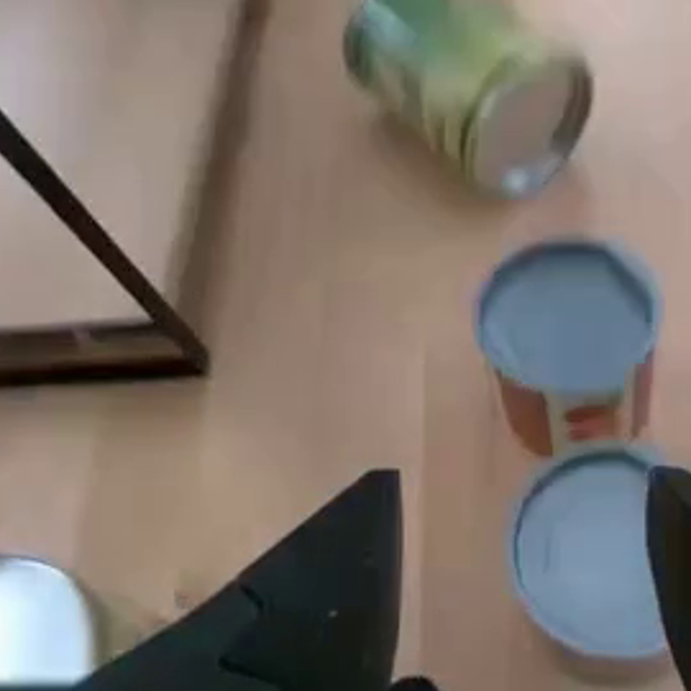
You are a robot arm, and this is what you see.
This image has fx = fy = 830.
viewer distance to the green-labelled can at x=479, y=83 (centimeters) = 33
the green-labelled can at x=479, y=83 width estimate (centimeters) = 7
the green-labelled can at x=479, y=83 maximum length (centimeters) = 11
